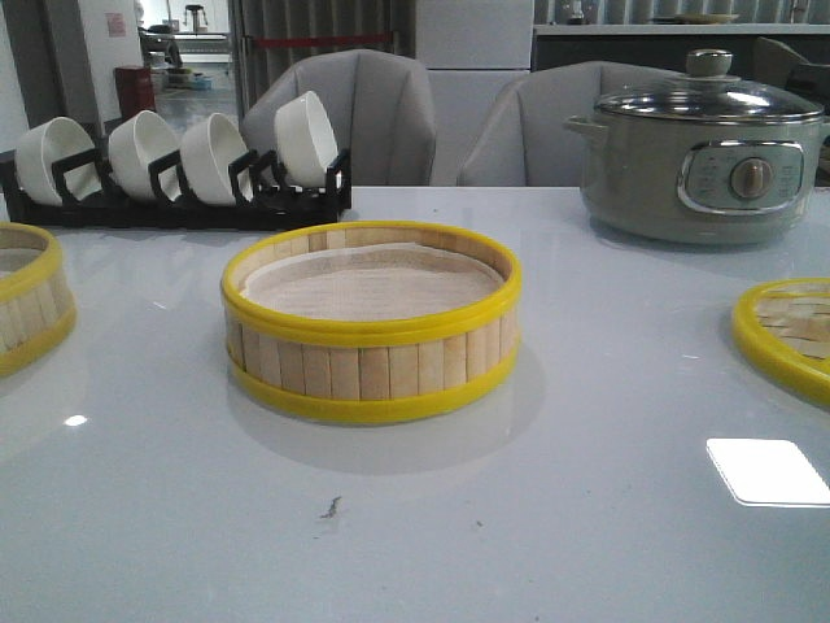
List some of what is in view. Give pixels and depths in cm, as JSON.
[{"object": "yellow woven bamboo steamer lid", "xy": [783, 326], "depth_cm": 47.1}, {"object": "white steamer liner paper", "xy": [367, 282], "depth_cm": 54.6}, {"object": "glass pot lid", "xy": [708, 90], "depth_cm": 69.8}, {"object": "green electric cooking pot", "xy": [741, 179], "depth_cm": 62.4}, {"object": "black dish rack", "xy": [256, 203], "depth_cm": 75.5}]
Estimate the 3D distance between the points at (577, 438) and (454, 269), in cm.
20.8
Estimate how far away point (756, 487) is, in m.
0.350
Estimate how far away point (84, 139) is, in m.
0.830
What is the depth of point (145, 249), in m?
0.724
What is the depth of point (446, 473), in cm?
36.5
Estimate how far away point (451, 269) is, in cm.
55.5
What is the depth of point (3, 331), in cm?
45.0
